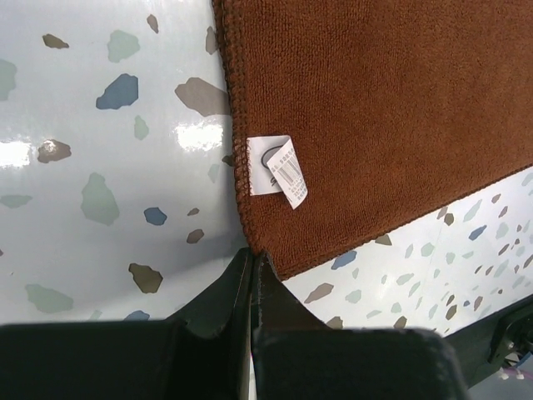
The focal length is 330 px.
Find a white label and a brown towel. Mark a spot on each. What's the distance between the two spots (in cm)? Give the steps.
White label: pixel (275, 167), depth ≈ 14.0 cm
Brown towel: pixel (400, 97), depth ≈ 15.9 cm
Gap across the image ≈ 7.2 cm
Depth gap = 15.9 - 14.0 = 1.9 cm
Straight-line distance = sqrt(gap across the image^2 + depth gap^2) = sqrt(7.2^2 + 1.9^2) = 7.4 cm
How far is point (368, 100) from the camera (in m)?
0.151
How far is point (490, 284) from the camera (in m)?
0.314
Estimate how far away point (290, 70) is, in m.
0.129
